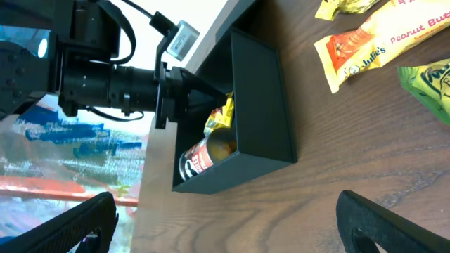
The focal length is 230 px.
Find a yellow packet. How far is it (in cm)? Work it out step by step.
Pixel: (356, 51)
Edge pixels: (372, 14), (396, 56)
Apparent size = √((396 - 372)² + (56 - 14)²) = 48 px
True size ≈ 4.1 cm
Depth = focal length · true size / apparent size = 230 · 4.1 / 48 = 19.6 cm
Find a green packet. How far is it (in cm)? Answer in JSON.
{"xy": [424, 79], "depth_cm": 14.3}
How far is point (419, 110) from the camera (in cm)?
16.6
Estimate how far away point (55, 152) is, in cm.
112.4
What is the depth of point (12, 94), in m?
0.239
